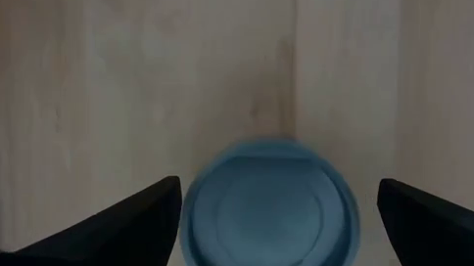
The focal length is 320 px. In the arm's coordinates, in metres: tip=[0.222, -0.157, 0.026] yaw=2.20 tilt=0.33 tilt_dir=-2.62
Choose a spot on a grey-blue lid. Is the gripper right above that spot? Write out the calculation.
Grey-blue lid: at (269, 231)
Going straight down, the gripper lands at: (283, 190)
Error right in the picture ≈ -0.006 m
Error up in the picture ≈ -0.015 m
Picture right, in the arm's axes = (cos(yaw), sin(yaw)) = (cos(2.20), sin(2.20)) = (-0.589, 0.808)
Picture up, in the arm's axes = (-sin(yaw), cos(yaw)) = (-0.808, -0.589)
Move = error right × picture right + error up × picture up = -0.006 × (-0.589, 0.808) + (-0.015) × (-0.808, -0.589) = (0.016, 0.004) m
Target = tip + move = (0.222, -0.157) + (0.016, 0.004) = (0.238, -0.153) m
Distance to move = √(0.016² + 0.004²) = 0.016 m
Lined up (within 0.02 m)? 0.016 < 0.02, so yes
